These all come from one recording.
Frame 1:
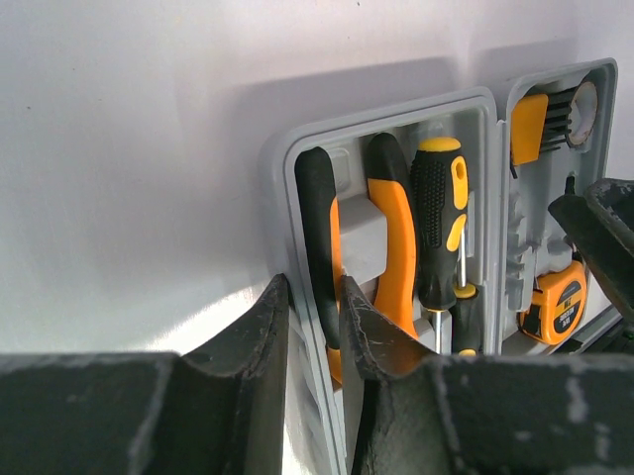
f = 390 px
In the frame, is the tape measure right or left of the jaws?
right
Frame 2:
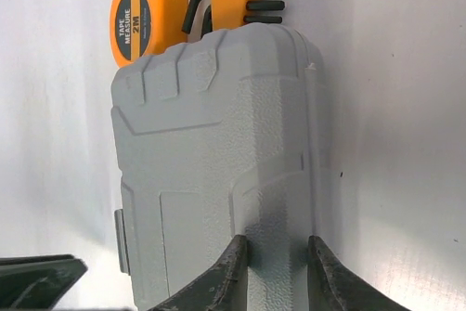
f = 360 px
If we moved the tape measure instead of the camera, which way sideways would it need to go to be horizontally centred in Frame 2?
right
